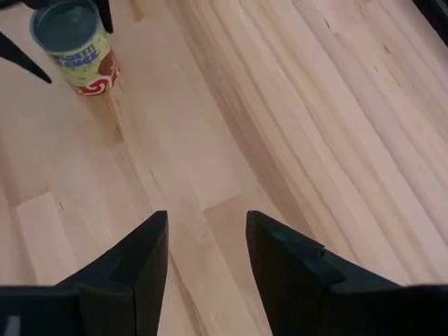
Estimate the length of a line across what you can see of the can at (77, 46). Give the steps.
Real size ~ 5.7 cm
Edges: (50, 57), (106, 36)
Size in pixels = sqrt((106 - 50)**2 + (57 - 36)**2) = 60 px
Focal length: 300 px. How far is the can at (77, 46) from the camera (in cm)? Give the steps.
Distance = focal length * real size / size in pixels = 300 * 5.7 / 60 = 28.5 cm
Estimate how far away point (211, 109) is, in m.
0.342
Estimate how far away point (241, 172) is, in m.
0.323
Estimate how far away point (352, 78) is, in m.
0.346
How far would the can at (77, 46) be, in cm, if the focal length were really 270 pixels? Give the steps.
Distance = focal length * real size / size in pixels = 270 * 5.7 / 60 = 25.6 cm
